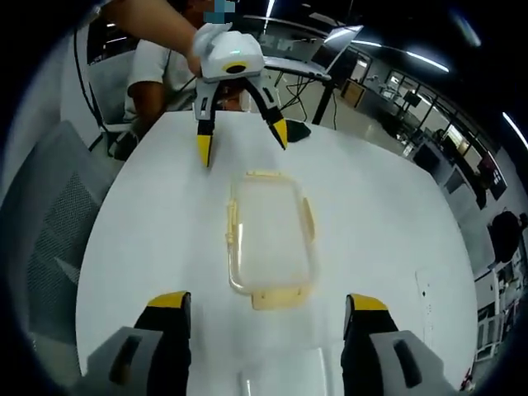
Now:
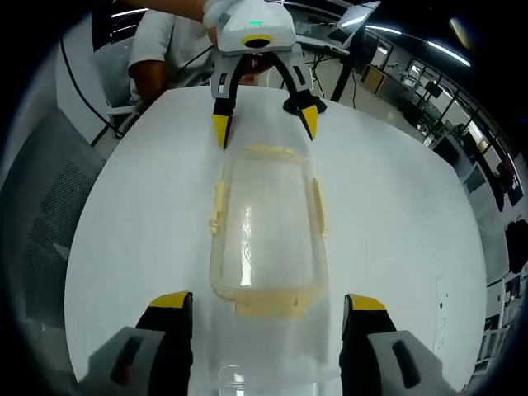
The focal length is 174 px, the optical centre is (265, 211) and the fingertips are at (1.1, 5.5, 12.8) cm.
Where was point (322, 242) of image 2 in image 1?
[314, 246]
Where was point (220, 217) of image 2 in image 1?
[234, 229]
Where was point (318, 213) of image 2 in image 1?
[309, 224]
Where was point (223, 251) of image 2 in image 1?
[237, 255]
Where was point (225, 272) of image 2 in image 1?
[240, 272]
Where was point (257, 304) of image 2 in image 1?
[269, 296]
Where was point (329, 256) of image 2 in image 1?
[320, 256]
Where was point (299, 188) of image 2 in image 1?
[292, 205]
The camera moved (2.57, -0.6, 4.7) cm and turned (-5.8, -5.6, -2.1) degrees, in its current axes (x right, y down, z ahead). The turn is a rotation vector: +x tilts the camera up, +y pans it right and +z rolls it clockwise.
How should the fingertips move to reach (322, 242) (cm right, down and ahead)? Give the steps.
Match in image 1: (314, 246)
Lens distortion: small
Corrected for the turn = (314, 246) rotated by (5.8, 5.6, 2.1) degrees = (331, 231)
Shift in y = 231 − 242 = -11 px
Pixels from centre = 231 − 211 = 20 px
Depth = (focal length × move down − pixels from centre × move ahead) / shift = (174 × (-0.6) − 20 × 4.7) / (-11) = (-104.4 − 94) / (-11) = -198.4 / (-11) = 18.0 cm
Right of the camera ≈ 6.3 cm
Down from the camera ≈ 3.4 cm
Offset = (right, down, depth) − fingertips = (6.3, 3.4, 18.0) − (1.1, 5.5, 12.8) = (5.2, -2.1, 5.2) cm
Between the fingers? no
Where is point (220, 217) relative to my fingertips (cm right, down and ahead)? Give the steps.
Match in image 1: (234, 229)
Lens distortion: small
Corrected for the turn = (234, 229) rotated by (5.8, 5.6, 2.1) degrees = (251, 210)
Shift in x = 251 − 220 = 31 px
Pixels from centre = 251 − 265 = -14 px
Depth = (focal length × move right − pixels from centre × move ahead) / shift = (174 × 2.57 − (-14) × 4.7) / 31 = (447.18 − (-65.8)) / 31 = 512.98 / 31 = 16.5 cm
Right of the camera = (x − centre x) × depth / focal length = (220 − 265) × 16.5 / 174 = -4.3 cm
Down from the camera = (y − centre y) × depth / focal length = (217 − 211) × 16.5 / 174 = 0.6 cm
Offset = (right, down, depth) − fingertips = (-4.3, 0.6, 16.5) − (1.1, 5.5, 12.8) = (-5.4, -4.9, 3.7) cm
Between the fingers? no
